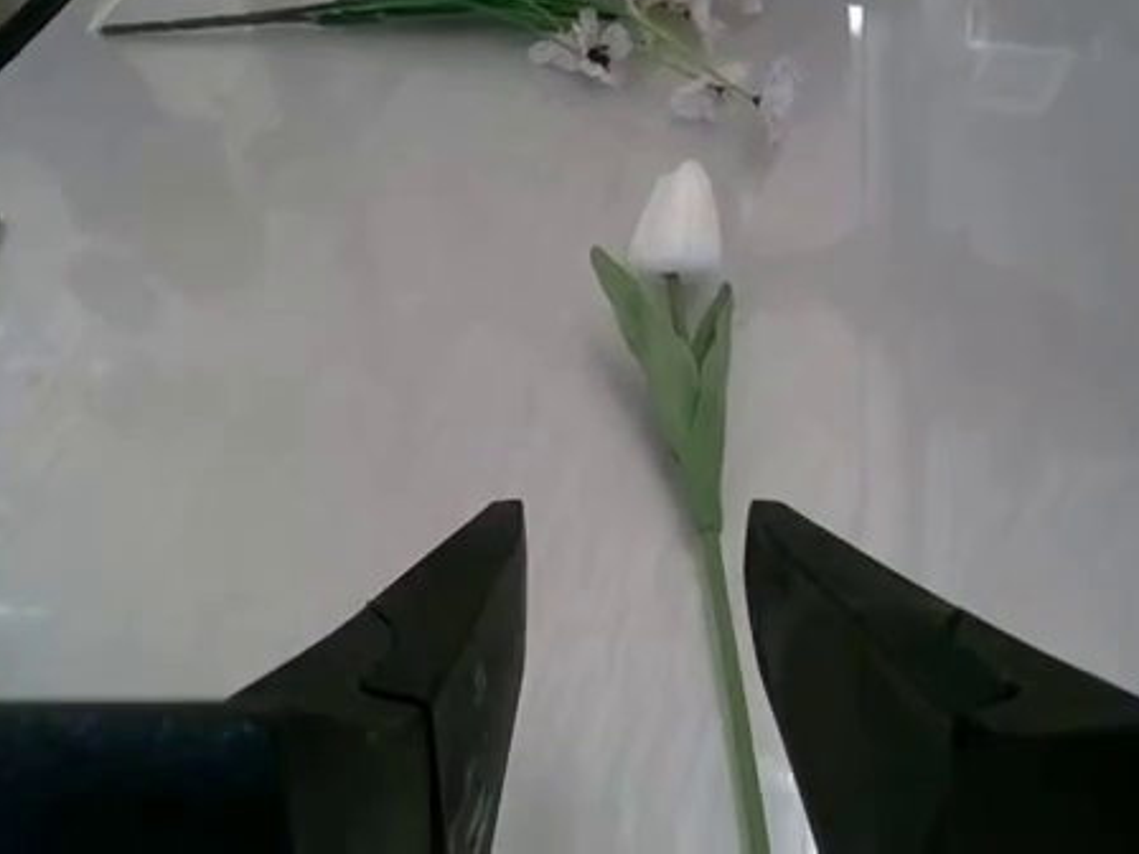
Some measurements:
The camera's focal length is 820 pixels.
the white tulip grip opening ... 27 mm.
the white tulip z distance from camera ... 278 mm.
